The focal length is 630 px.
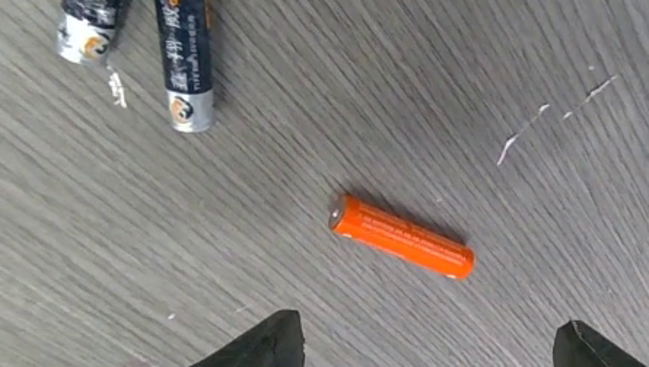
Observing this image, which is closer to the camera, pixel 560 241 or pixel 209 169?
pixel 209 169

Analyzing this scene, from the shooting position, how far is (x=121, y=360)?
0.20 metres

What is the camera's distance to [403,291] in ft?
0.63

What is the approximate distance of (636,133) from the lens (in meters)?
0.17

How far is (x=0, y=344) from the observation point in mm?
191

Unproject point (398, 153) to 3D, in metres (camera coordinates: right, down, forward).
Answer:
(0.020, -0.008, 0.166)

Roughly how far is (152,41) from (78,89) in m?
0.02

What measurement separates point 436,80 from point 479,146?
23 millimetres

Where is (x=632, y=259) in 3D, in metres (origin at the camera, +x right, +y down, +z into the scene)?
(0.101, 0.025, 0.192)

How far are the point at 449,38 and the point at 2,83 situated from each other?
9.8 cm

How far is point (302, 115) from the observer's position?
0.522 feet

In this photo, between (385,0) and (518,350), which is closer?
(385,0)

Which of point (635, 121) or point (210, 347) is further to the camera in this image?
point (210, 347)

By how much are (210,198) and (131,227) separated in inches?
0.86

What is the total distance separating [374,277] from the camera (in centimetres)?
18.8

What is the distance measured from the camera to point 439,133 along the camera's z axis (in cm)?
16.3

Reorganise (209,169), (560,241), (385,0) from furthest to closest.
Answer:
(560,241) > (209,169) > (385,0)

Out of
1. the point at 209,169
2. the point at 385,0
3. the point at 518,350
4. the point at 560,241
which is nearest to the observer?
the point at 385,0

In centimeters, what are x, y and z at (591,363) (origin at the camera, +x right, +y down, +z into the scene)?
(4.5, 3.0, 9.9)

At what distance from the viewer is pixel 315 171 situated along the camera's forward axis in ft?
0.55

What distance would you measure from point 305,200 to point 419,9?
0.06 m

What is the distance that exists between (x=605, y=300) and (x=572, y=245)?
32 millimetres

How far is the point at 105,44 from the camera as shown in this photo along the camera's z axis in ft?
0.46
